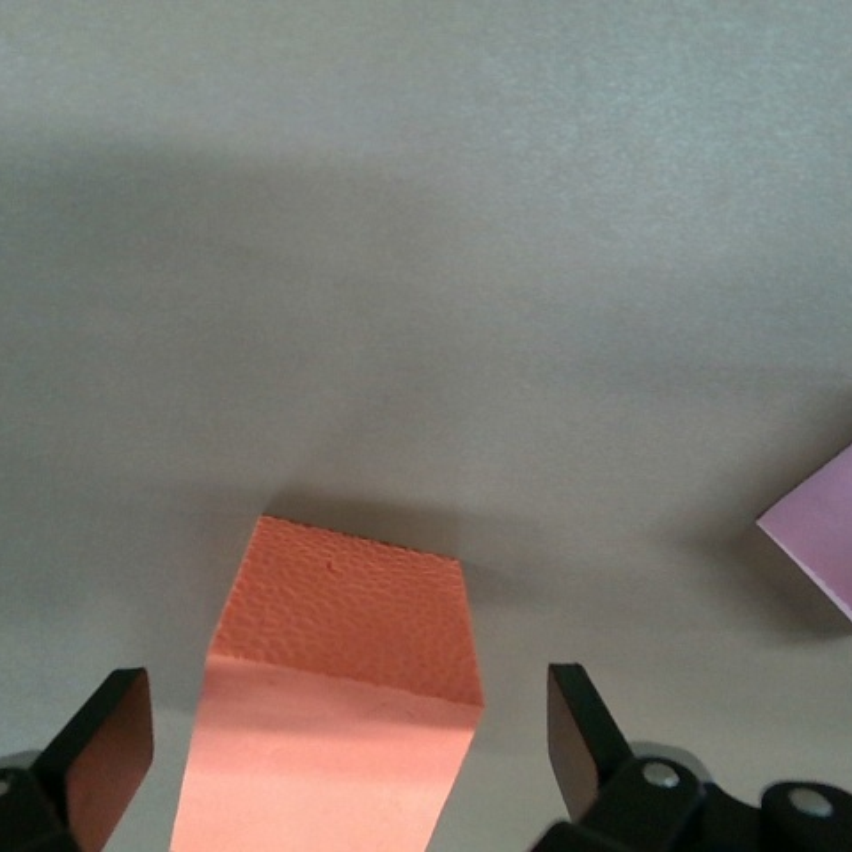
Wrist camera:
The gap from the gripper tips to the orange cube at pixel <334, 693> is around 0.02 m.
